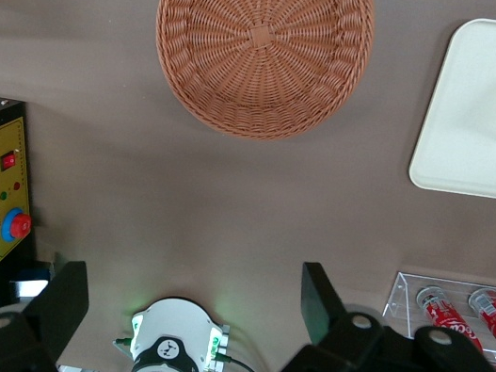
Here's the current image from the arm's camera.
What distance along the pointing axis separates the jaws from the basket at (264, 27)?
That'd be 40.1 centimetres.
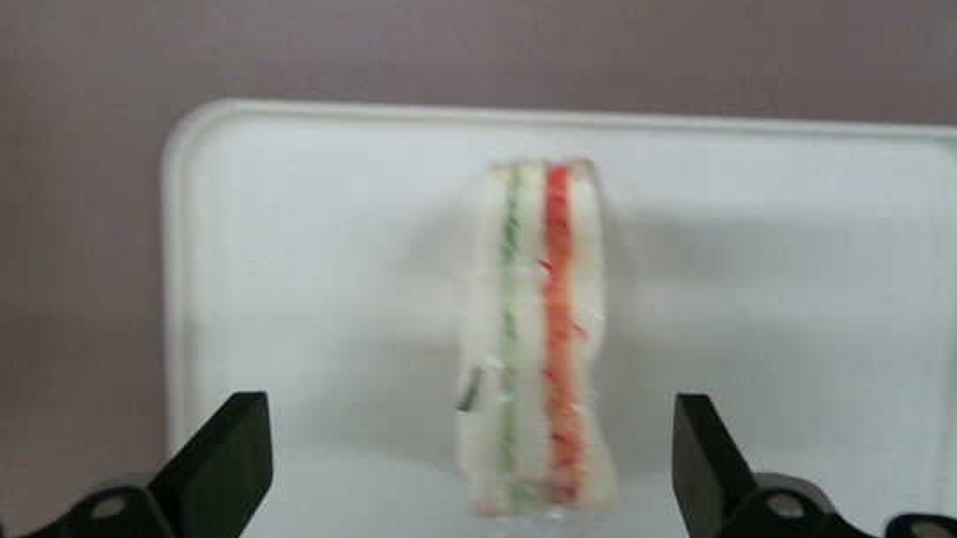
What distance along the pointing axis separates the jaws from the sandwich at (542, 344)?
That'd be 13.0 centimetres.
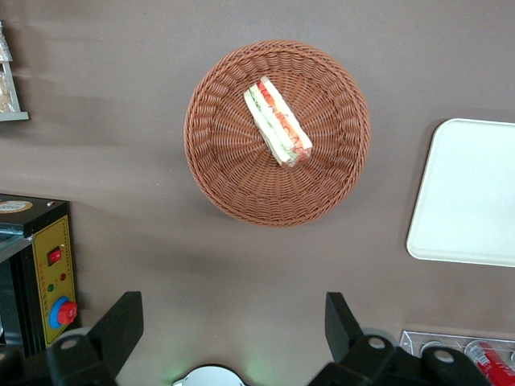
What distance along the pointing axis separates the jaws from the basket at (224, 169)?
That'd be 39.9 centimetres.
